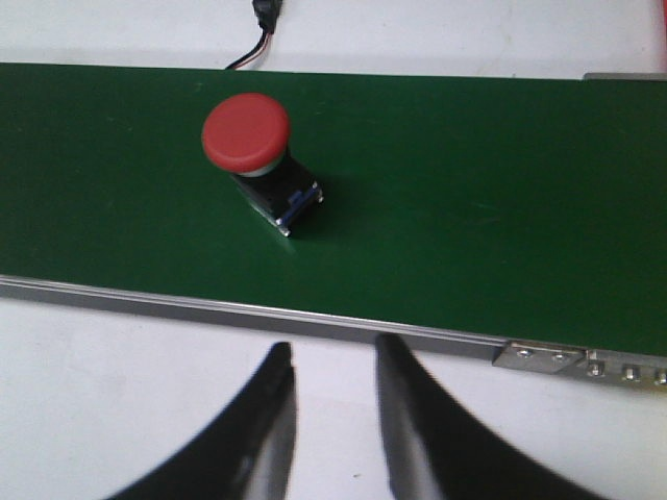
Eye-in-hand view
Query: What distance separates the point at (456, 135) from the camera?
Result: 28.3 cm.
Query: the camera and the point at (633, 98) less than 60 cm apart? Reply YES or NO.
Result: YES.
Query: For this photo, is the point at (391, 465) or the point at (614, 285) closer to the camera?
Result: The point at (391, 465).
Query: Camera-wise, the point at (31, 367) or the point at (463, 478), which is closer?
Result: The point at (463, 478).
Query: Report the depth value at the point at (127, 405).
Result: 32.7 cm.
